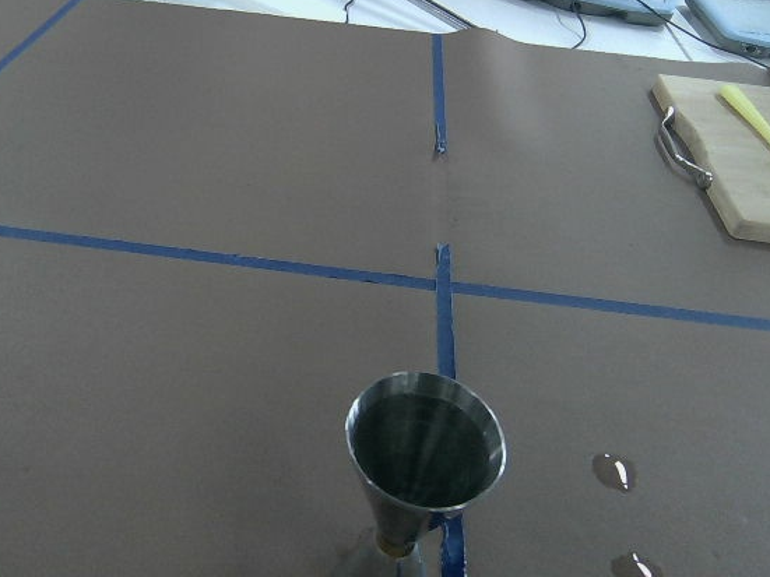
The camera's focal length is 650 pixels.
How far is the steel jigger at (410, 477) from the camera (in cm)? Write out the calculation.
True size ≈ 4.3 cm
Edges: (358, 473), (493, 484)
Size in the image = sqrt((493 - 358)^2 + (484 - 473)^2) = 135 px
Depth = focal length * true size / size in the image = 650 * 4.3 / 135 = 20.7 cm
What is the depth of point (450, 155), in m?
0.530
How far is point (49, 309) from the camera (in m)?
0.378
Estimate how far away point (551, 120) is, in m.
0.586
